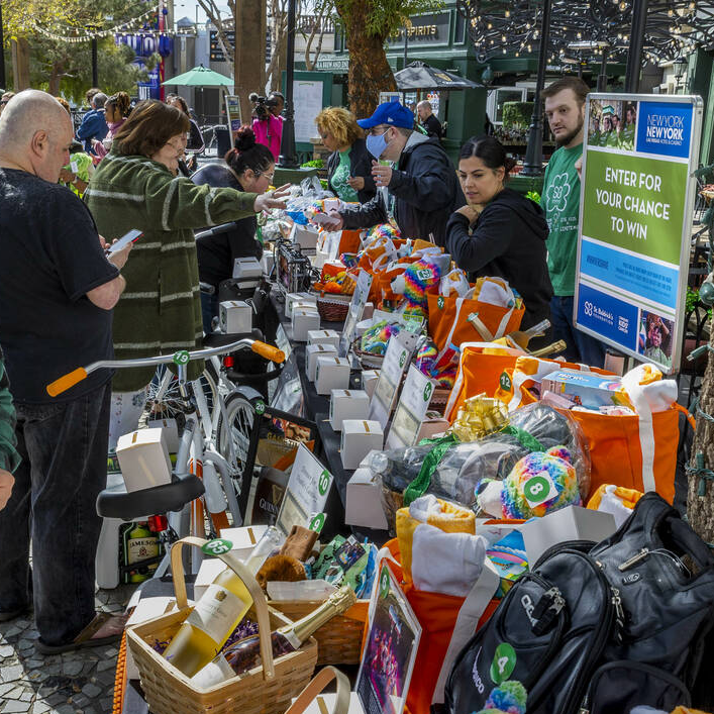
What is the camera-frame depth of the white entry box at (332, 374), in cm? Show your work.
Opposite edges: (327, 353), (327, 395)
True span across the view ≈ 18.0 cm
Span in pixels = 395 - 353 = 42 px
Focal length ≈ 940 px
Distance from the camera = focal length × true span / span in pixels = 940 × 18.0 / 42 = 402.9 cm
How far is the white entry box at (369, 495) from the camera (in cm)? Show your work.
Opposite edges: (366, 467), (366, 528)
True span across the view ≈ 17.7 cm
Span in pixels = 528 - 467 = 61 px
Distance from the camera = focal length × true span / span in pixels = 940 × 17.7 / 61 = 272.8 cm
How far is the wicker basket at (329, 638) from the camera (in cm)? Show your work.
Opposite edges: (270, 604), (368, 604)
True span across the view ≈ 22.3 cm
Span in pixels = 368 - 270 = 98 px
Distance from the camera = focal length × true span / span in pixels = 940 × 22.3 / 98 = 213.9 cm
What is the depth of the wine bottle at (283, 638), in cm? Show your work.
Opposite edges: (193, 685), (356, 598)
True span across the view ≈ 38.6 cm
Span in pixels = √((356 - 193)² + (685 - 598)²) = 185 px
Distance from the camera = focal length × true span / span in pixels = 940 × 38.6 / 185 = 196.1 cm
